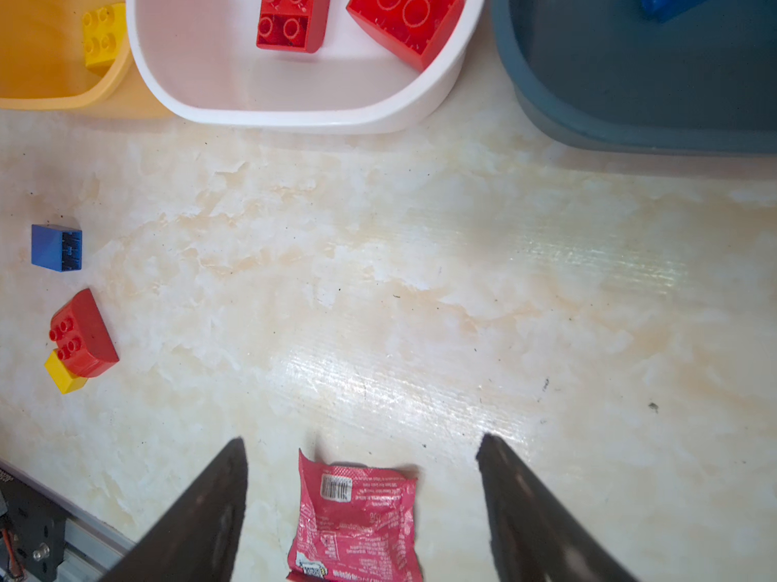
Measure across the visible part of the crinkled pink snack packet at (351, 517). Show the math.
True size ≈ 6.8 cm
Edges: (299, 516), (412, 519)
Apparent size = √((412 − 299)² + (519 − 516)²) = 113 px
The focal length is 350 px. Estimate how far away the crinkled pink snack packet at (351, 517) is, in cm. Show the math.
Depth = focal length × true size / apparent size = 350 × 6.8 / 113 = 21.1 cm
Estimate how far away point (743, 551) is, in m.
0.15
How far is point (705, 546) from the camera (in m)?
0.16
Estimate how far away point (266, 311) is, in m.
0.23
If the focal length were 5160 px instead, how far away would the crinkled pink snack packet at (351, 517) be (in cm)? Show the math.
Depth = focal length × true size / apparent size = 5160 × 6.8 / 113 = 310.5 cm
